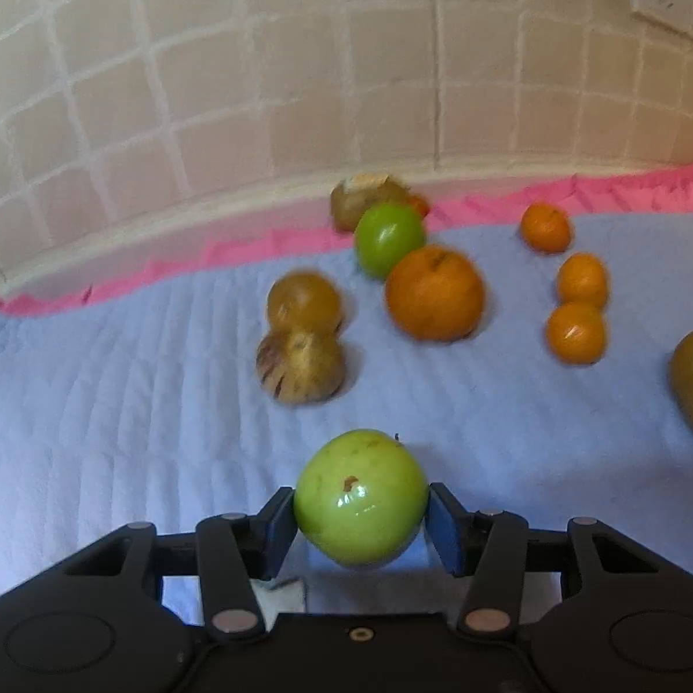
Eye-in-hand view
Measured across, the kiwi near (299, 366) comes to 43 mm.
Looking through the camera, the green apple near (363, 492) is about 121 mm away.
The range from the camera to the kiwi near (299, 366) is 196 mm.
